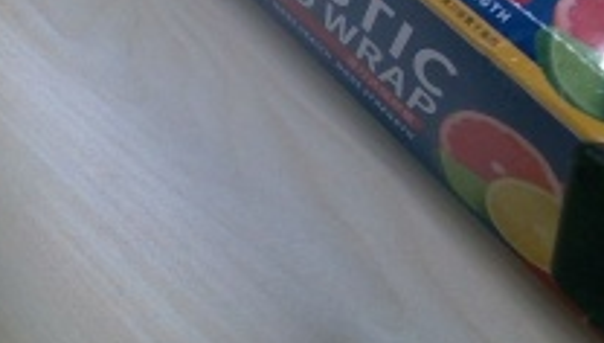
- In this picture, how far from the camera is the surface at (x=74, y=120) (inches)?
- Roughly 7.0 inches.
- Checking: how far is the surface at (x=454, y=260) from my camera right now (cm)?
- Roughly 17.8 centimeters.
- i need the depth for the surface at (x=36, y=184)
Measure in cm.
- Roughly 16.8 centimeters.
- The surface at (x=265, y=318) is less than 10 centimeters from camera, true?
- No.
